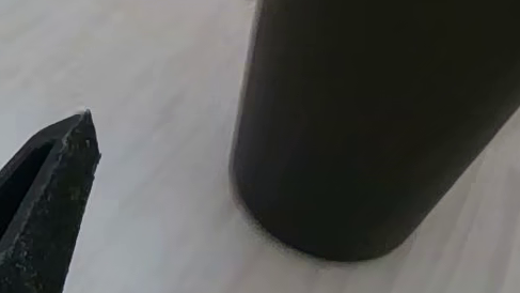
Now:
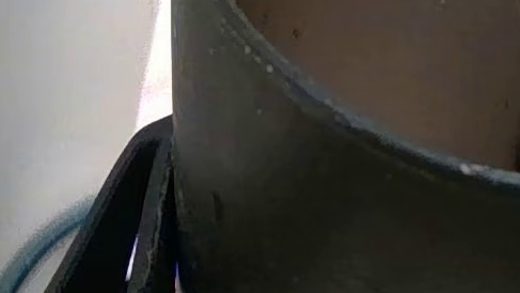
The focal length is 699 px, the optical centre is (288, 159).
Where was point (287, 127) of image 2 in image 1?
on the gripper
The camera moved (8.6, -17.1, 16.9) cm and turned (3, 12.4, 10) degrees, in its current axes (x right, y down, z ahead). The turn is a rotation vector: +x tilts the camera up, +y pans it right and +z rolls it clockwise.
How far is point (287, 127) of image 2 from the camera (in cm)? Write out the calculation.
Match in image 1: it moves with the camera, so can't triangulate
Depth by eye ≈ 8.3 cm
